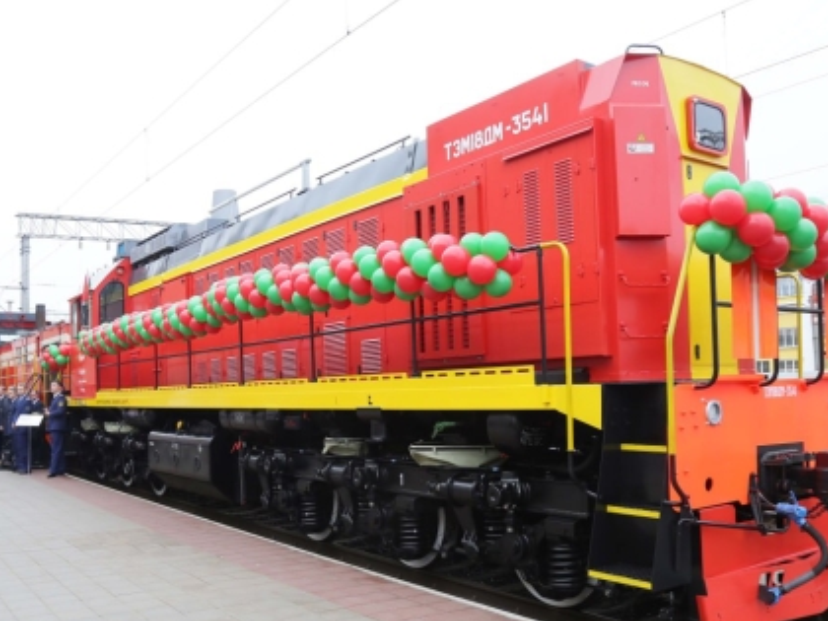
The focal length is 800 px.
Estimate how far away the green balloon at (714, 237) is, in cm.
449.0
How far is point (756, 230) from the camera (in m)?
4.500
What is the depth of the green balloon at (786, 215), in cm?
456.6
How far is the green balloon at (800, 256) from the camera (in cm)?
483.2
